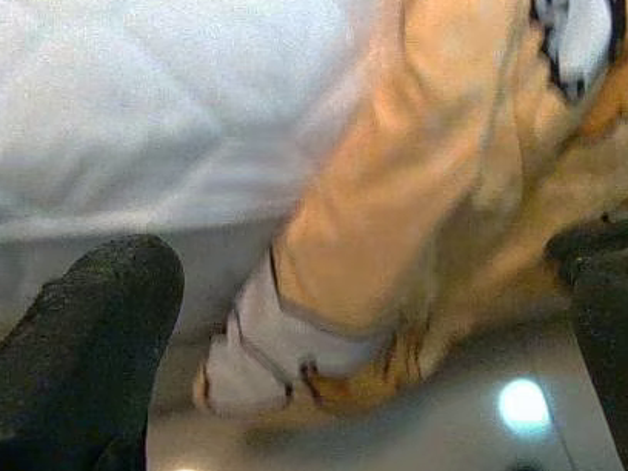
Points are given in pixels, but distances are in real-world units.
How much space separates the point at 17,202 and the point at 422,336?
0.355m

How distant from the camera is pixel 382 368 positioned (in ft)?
1.698

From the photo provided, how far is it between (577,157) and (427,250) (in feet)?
0.488

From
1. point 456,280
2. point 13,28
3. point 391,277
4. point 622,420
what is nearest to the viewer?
point 622,420

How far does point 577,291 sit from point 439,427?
31.50 inches

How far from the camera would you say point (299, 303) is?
1.415 ft

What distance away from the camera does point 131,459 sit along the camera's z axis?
0.082m

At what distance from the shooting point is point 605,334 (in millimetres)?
91

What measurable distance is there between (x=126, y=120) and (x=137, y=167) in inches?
1.18

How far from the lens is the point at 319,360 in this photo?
47.2cm

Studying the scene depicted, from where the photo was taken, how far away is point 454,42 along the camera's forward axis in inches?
12.61

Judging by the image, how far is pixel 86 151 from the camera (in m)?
0.359

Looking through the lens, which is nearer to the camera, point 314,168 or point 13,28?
point 13,28

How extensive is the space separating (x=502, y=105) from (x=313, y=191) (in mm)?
126

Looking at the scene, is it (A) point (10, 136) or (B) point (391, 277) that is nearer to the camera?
(A) point (10, 136)

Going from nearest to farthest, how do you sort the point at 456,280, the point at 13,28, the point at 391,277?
the point at 13,28, the point at 391,277, the point at 456,280

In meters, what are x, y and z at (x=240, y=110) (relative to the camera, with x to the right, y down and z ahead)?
(-0.043, -0.075, 0.374)

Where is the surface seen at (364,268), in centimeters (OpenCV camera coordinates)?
(3.2, 2.1, 39.3)

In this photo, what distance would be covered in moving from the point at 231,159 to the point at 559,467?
700mm

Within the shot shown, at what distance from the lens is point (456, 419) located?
33.76 inches

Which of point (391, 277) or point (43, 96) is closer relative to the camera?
point (43, 96)

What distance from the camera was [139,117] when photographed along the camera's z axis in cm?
35.8

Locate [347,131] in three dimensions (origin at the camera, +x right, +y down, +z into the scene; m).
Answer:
(0.021, -0.063, 0.381)
